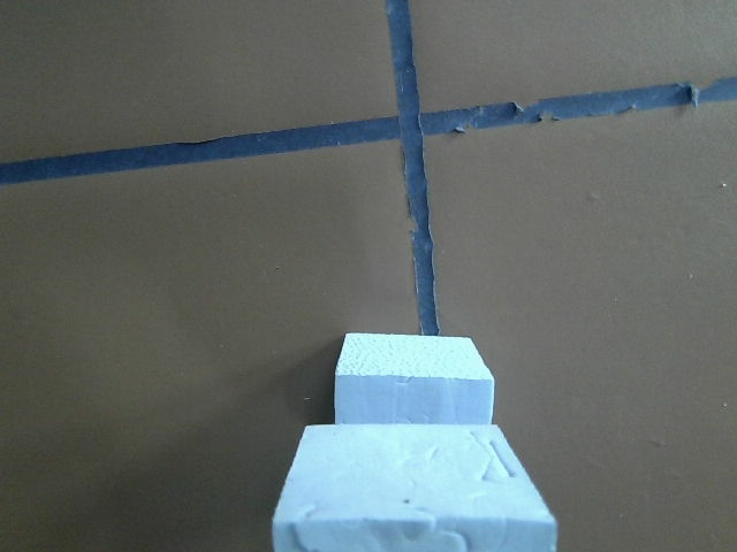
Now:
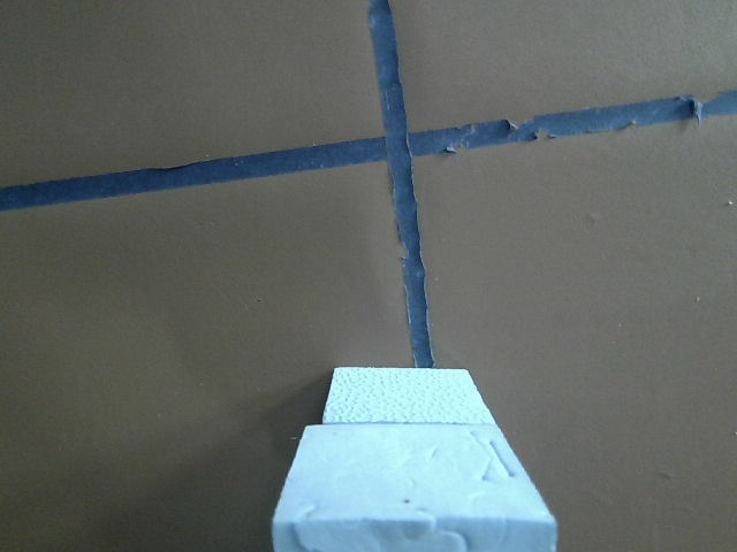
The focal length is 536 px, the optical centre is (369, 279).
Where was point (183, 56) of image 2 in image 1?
[212, 38]
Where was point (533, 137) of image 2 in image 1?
[538, 119]
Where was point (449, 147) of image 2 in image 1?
[459, 127]
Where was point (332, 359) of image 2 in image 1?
[343, 325]
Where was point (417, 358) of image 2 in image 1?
[423, 325]
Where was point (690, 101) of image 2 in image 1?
[688, 88]
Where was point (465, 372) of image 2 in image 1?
[468, 339]
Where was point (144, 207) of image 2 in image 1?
[172, 179]
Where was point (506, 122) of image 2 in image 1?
[512, 104]
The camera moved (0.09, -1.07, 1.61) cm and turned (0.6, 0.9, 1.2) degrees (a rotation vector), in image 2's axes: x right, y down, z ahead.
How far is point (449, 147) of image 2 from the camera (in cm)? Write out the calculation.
Match in image 1: (459, 127)
Lens distortion: small
Without the rotation = (459, 127) rotated by (-0.6, -0.9, -1.2) degrees = (447, 132)
Disparity in y = 132 − 147 = -15 px
Pixels from centre = 132 − 279 = -147 px
Depth = (focal length × move down − pixels from centre × move ahead) / disparity = (536 × (-1.07) − (-147) × 1.61) / (-15) = (-573.52 − (-236.67)) / (-15) = -336.85 / (-15) = 22.5 cm
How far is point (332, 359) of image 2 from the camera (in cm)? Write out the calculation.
Match in image 1: (343, 325)
Lens distortion: small
Without the rotation = (343, 325) rotated by (-0.6, -0.9, -1.2) degrees = (336, 331)
Disparity in y = 331 − 359 = -28 px
Pixels from centre = 331 − 279 = 52 px
Depth = (focal length × move down − pixels from centre × move ahead) / disparity = (536 × (-1.07) − 52 × 1.61) / (-28) = (-573.52 − 83.72) / (-28) = -657.24 / (-28) = 23.5 cm
